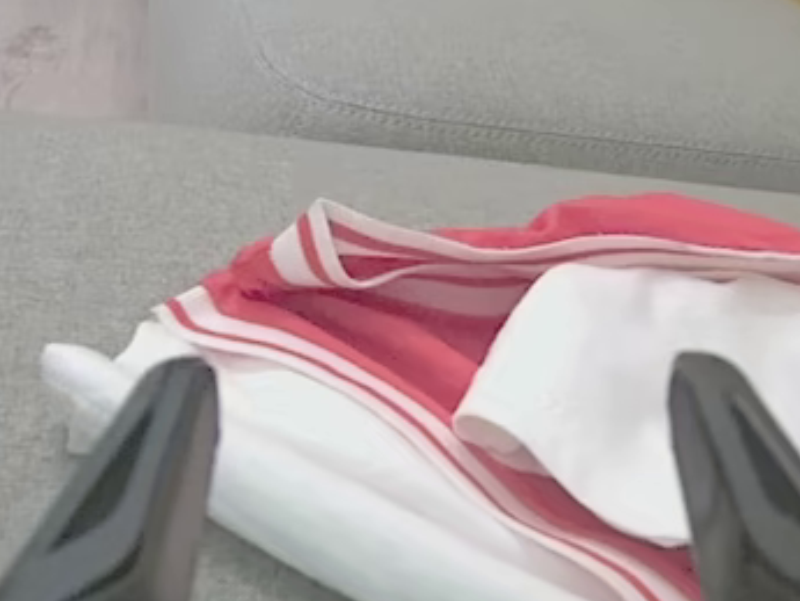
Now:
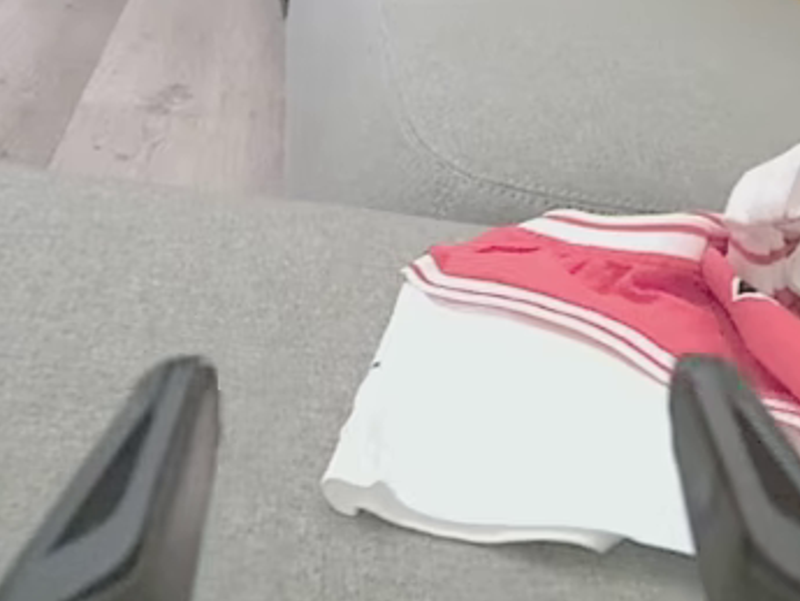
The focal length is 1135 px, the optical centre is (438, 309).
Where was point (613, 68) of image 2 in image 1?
out of view
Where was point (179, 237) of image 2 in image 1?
out of view
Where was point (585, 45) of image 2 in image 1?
out of view
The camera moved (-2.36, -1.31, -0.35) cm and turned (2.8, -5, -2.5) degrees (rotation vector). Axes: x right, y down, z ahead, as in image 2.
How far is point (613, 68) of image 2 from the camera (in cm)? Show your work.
Same point in image 1: out of view, so can't triangulate
Depth by eye ≈ 75.1 cm
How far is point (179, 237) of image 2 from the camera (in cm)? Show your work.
Same point in image 1: out of view, so can't triangulate
Depth by eye ≈ 38.4 cm
